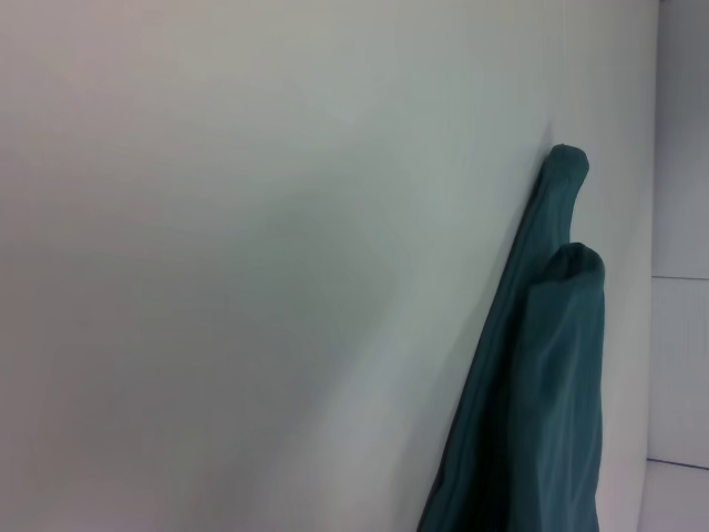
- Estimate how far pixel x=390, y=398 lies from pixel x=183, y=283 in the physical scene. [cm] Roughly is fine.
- roughly 9 centimeters
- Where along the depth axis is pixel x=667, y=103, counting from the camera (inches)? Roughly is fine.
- roughly 33 inches
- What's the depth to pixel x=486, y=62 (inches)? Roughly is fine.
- roughly 9 inches
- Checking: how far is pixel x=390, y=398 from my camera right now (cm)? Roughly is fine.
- roughly 17 centimeters
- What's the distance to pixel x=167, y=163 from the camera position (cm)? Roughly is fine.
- roughly 10 centimeters
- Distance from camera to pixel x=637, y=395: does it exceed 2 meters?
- no
